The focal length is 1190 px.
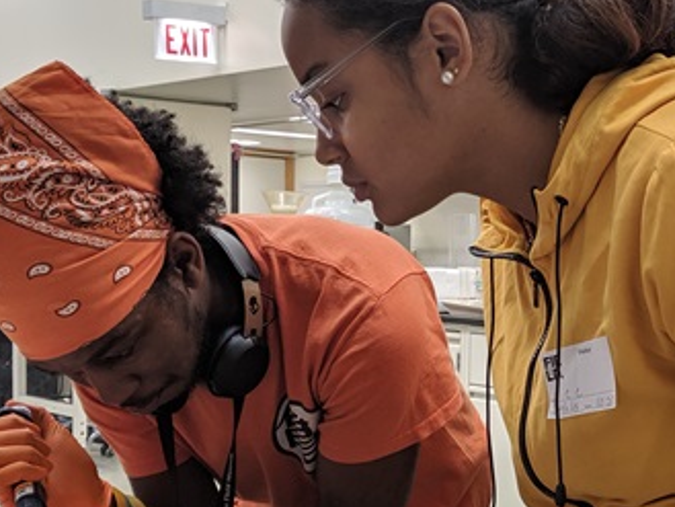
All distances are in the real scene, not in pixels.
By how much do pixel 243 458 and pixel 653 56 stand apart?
2.08 feet

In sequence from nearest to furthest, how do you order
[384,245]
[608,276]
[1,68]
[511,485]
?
[608,276] → [384,245] → [511,485] → [1,68]

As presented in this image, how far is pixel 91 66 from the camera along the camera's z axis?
21.8ft

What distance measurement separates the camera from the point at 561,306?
2.72 feet

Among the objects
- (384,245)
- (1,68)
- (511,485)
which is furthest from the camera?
(1,68)

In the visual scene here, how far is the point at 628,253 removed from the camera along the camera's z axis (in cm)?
75

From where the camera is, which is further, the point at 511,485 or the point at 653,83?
the point at 511,485

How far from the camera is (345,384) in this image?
1111mm

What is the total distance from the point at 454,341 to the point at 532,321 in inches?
109

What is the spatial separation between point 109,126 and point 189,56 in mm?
4316

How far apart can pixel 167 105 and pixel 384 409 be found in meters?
5.12

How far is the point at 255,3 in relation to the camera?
5348 millimetres

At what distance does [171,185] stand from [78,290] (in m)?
0.19

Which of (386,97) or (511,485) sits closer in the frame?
(386,97)

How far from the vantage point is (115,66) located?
6.43 meters

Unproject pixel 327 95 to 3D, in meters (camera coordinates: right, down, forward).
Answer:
(-0.01, -0.12, 0.92)

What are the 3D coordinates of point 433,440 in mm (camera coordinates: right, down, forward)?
(98, 189, 1196)

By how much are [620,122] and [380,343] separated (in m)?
0.42

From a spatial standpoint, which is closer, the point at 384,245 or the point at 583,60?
the point at 583,60

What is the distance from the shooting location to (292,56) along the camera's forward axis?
3.10ft

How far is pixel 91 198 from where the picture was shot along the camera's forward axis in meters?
1.09

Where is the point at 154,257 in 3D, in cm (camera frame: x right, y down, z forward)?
(-16, 0, 111)

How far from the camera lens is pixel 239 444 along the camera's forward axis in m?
1.22
